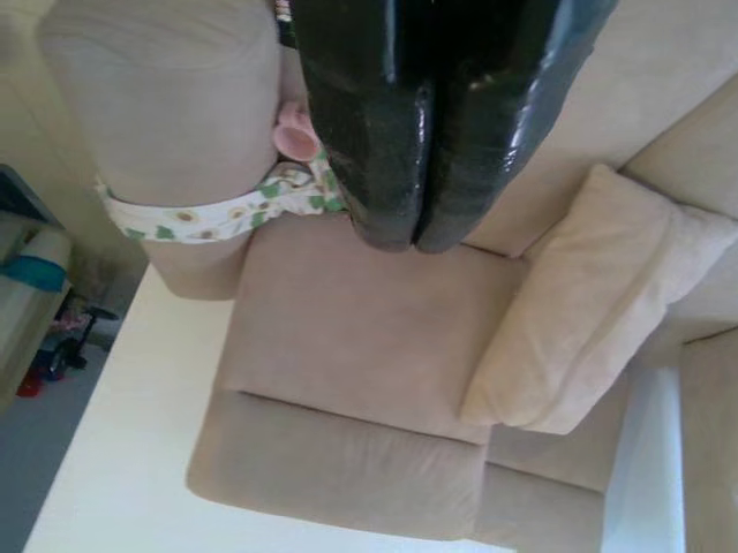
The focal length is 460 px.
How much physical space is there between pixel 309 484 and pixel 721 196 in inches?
34.19

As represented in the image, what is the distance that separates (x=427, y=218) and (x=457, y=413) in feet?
3.073

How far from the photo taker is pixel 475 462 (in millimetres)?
969

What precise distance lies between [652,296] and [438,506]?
560 mm

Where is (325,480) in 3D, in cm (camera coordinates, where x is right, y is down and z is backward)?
(-9.4, 37.8, -90.4)

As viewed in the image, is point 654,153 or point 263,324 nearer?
point 654,153

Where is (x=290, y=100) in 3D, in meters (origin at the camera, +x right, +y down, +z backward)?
(-0.128, -0.281, -0.705)

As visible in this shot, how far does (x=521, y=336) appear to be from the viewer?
0.849 m

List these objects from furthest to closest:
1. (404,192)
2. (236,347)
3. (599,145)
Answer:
(236,347) > (599,145) > (404,192)

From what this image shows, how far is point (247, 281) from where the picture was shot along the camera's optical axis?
0.914m

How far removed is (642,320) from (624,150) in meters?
0.297

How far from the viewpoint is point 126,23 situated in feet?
1.604

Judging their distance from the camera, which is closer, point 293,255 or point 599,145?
point 599,145

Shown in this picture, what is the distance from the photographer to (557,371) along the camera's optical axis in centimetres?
85.2

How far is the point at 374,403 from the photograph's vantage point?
941 millimetres

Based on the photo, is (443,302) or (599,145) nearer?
(599,145)

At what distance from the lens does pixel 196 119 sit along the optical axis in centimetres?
57.0

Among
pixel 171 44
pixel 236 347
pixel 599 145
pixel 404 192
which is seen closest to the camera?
pixel 404 192

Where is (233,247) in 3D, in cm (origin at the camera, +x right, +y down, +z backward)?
(-27.1, -7.6, -89.9)

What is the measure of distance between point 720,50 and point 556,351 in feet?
1.620

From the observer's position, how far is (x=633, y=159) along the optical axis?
73.5 centimetres

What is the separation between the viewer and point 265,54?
569mm

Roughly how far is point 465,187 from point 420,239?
0.023 metres
